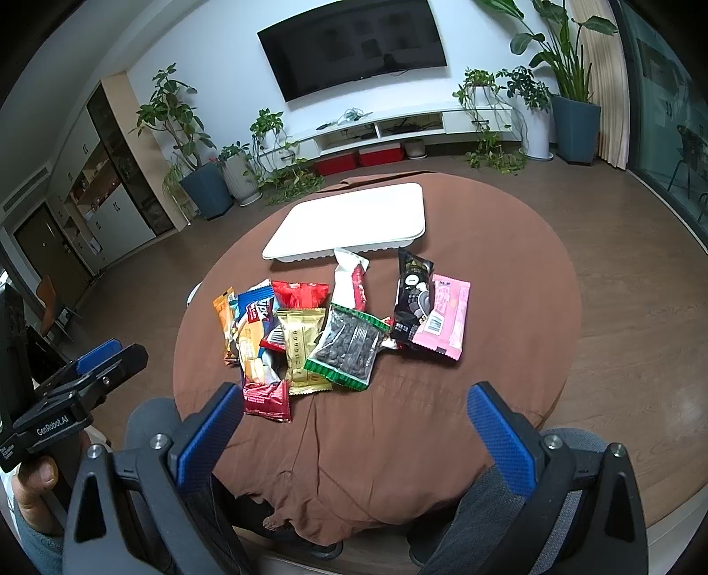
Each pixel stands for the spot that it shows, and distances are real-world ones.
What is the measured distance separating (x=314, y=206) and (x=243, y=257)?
0.586 feet

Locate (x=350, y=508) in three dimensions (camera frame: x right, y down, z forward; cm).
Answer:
(-0.4, 16.9, 18.0)

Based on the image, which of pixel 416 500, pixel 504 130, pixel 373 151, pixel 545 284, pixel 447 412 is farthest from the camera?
pixel 373 151

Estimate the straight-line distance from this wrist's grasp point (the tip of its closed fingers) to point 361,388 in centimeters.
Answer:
13.3

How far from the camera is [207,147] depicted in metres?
1.871

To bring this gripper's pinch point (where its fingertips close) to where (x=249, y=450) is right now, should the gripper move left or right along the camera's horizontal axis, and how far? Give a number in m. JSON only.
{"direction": "left", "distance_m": 0.110}

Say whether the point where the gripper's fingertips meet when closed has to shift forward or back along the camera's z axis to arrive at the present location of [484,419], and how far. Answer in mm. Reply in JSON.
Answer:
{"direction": "back", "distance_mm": 40}

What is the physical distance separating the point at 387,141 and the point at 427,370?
6.558ft

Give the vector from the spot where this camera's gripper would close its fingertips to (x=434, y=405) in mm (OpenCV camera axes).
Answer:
(72, 55, 100)

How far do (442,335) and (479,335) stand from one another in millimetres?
46

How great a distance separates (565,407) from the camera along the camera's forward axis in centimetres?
53.2

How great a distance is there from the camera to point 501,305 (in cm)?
27.9

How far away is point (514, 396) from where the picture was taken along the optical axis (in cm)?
20.8

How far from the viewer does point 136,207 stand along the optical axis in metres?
2.235

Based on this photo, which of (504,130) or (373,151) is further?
(373,151)

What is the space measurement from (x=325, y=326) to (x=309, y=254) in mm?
186

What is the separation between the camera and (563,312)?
24.2 cm

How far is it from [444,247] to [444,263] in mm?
37

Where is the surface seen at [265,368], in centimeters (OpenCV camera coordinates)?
(-9.3, 6.6, 26.8)

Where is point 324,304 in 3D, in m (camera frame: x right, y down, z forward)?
(-0.038, -0.001, 0.333)

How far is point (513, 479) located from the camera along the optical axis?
0.201 ft

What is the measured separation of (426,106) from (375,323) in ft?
6.478

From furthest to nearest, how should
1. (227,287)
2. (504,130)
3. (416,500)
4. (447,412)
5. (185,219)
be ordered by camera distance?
(185,219), (504,130), (227,287), (447,412), (416,500)

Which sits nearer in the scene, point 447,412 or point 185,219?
point 447,412

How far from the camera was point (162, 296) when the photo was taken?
63.98 inches

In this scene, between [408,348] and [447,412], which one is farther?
[408,348]

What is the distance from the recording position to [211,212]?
2173 millimetres
